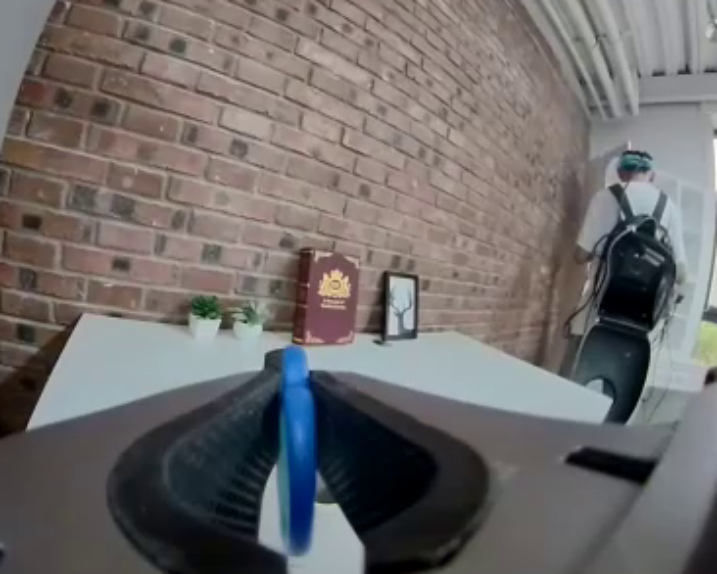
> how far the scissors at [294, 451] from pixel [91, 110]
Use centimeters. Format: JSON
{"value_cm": 64.8}
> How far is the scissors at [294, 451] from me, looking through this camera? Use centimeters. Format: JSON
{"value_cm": 9.6}
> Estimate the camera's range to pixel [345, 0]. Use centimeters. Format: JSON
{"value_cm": 59.2}
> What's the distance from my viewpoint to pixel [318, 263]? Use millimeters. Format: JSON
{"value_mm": 697}
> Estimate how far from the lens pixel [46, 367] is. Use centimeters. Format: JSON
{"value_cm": 41.8}
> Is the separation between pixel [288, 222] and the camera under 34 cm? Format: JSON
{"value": false}
